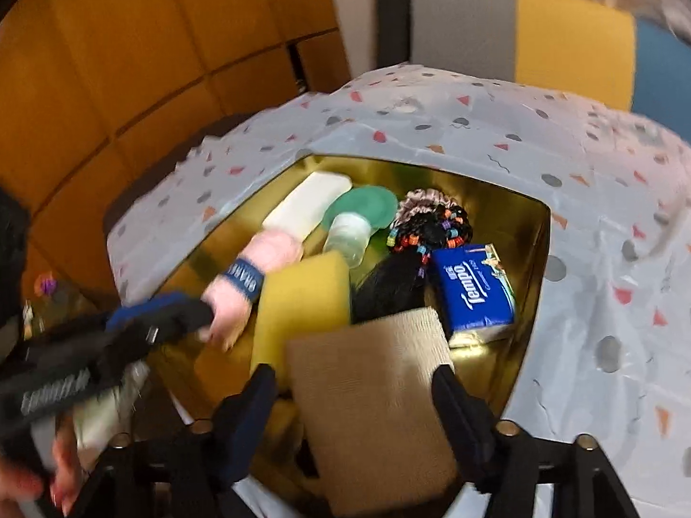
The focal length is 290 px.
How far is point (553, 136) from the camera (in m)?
0.39
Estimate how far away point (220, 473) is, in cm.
6.0
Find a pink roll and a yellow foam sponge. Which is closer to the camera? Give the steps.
Pink roll: pixel (271, 249), depth ≈ 25.3 cm
Yellow foam sponge: pixel (303, 299), depth ≈ 21.3 cm
Compare the depths: 21.3 < 25.3
Closer to the camera: yellow foam sponge
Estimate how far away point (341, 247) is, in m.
0.24
